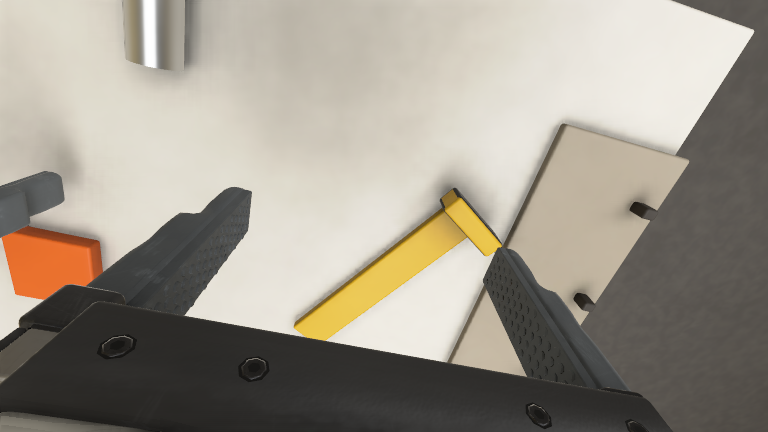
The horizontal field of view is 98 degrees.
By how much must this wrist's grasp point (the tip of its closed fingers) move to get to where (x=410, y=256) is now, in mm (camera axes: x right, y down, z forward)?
(24, 21, 105)

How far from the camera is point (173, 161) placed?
0.23 m

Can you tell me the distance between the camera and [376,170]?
0.24 metres

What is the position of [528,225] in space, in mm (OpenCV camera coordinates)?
(107, 7, 248)

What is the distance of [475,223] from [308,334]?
0.17m

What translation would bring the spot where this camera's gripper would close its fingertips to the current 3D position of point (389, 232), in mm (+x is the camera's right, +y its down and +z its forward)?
(8, 2, 105)

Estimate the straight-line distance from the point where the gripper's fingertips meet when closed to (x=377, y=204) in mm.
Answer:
97

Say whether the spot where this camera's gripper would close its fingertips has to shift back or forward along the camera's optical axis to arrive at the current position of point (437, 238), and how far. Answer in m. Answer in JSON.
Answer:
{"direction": "forward", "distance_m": 0.099}

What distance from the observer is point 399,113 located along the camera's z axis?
22.0 cm

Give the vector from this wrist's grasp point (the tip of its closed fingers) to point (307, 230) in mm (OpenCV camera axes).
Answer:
(-54, 1, 103)

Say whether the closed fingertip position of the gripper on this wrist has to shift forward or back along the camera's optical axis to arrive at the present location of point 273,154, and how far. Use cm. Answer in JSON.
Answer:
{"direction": "forward", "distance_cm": 7.8}

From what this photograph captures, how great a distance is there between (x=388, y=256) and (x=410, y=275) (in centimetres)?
2.5

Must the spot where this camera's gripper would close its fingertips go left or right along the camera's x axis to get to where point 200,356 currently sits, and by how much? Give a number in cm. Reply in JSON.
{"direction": "left", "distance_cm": 2.5}

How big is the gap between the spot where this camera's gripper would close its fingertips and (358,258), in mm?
118

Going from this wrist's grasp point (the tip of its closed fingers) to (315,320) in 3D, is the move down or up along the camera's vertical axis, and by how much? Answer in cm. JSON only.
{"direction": "down", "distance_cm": 7.8}

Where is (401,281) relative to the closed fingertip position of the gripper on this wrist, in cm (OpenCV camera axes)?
(1.8, 4.2, 11.5)

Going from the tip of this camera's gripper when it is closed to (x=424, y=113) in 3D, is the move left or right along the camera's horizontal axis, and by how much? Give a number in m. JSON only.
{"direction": "right", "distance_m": 0.030}

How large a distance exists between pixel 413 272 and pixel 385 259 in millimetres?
25

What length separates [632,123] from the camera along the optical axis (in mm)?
225

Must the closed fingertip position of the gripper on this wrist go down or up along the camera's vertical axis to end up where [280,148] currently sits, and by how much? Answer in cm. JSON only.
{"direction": "up", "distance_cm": 5.6}
